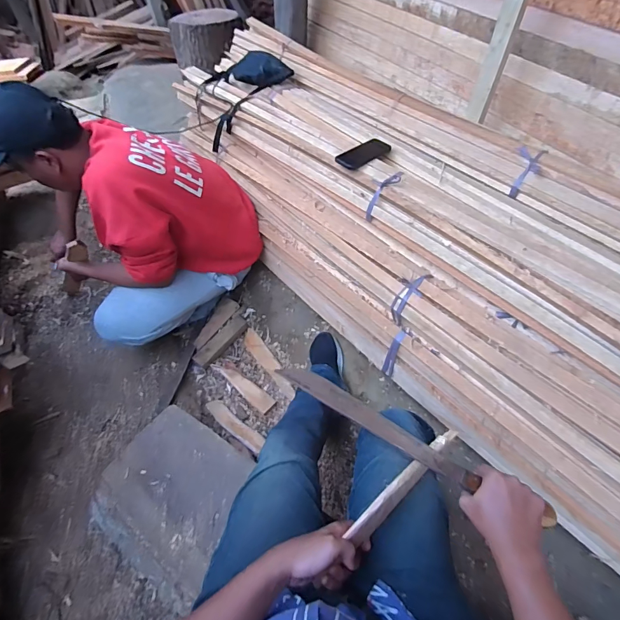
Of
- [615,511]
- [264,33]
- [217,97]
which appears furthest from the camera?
[264,33]

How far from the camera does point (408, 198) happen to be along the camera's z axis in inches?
37.73

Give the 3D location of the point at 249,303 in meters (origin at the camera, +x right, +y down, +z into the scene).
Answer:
(-0.232, -0.028, 1.450)

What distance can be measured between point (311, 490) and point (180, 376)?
713mm

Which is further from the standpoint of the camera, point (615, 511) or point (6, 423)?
point (6, 423)

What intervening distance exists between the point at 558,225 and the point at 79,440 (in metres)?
1.451

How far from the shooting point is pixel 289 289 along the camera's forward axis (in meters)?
1.384

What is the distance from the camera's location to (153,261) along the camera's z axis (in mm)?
1055

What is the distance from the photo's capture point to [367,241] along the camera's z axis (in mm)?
1089

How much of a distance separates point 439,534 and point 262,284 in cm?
106.4

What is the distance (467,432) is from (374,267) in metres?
0.471

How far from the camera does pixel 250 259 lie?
4.368 ft

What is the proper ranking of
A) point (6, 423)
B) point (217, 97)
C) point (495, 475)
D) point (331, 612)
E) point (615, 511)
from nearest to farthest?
point (331, 612), point (495, 475), point (615, 511), point (6, 423), point (217, 97)

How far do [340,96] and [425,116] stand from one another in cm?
33.5

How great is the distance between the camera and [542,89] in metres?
1.000

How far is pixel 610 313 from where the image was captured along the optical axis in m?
0.703

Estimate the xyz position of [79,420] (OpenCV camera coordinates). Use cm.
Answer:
(-73.1, 34.9, 120.5)

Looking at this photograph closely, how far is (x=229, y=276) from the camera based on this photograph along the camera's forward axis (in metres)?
1.305

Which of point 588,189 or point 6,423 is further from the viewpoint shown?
point 6,423

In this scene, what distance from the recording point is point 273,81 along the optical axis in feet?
4.722

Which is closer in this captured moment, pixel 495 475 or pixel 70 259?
pixel 495 475

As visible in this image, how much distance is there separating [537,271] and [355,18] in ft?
4.298

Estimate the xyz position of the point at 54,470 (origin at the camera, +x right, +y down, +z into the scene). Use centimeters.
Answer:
(-73.7, 46.2, 109.6)
